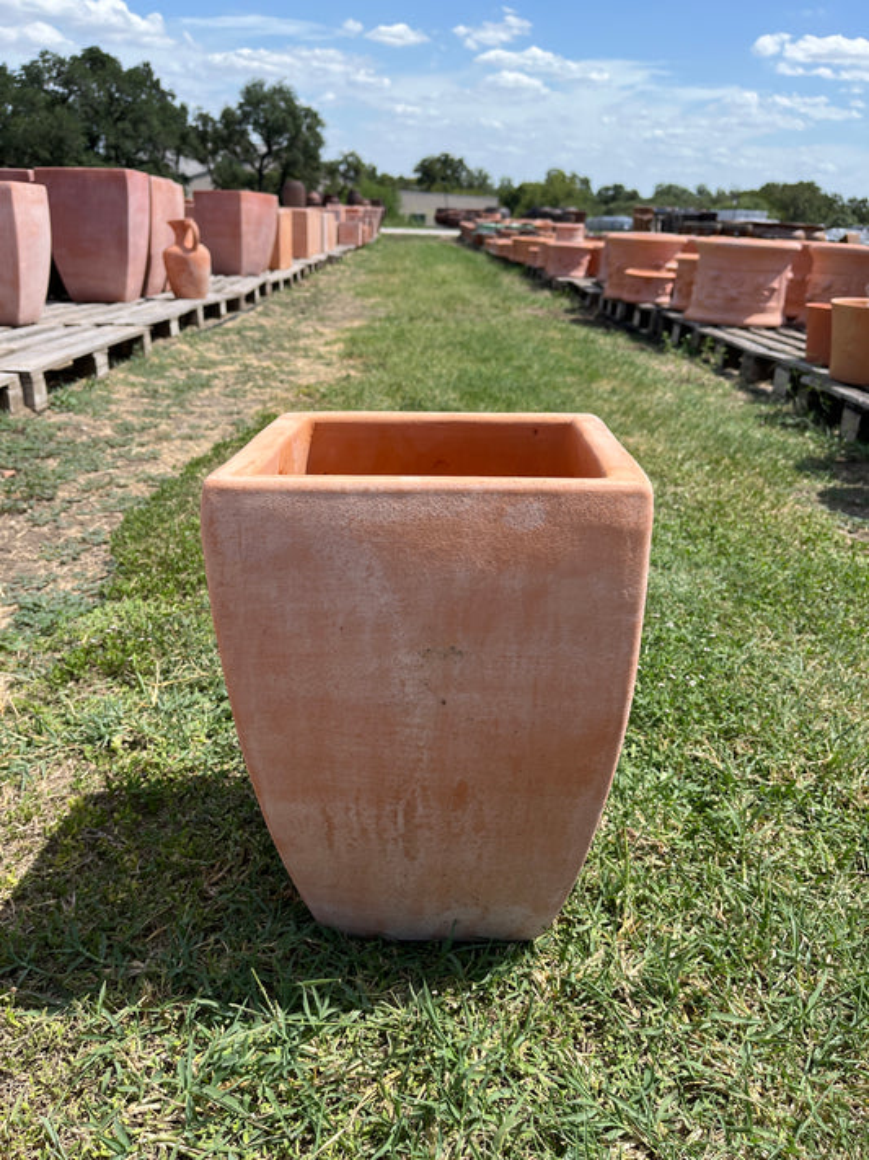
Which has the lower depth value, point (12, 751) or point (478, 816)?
Point (478, 816) is nearer the lens.
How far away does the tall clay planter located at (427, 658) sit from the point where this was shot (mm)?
About 1102 millimetres.
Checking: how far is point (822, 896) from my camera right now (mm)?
It's 1356 millimetres away.
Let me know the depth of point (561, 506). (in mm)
It's about 1052 millimetres away.
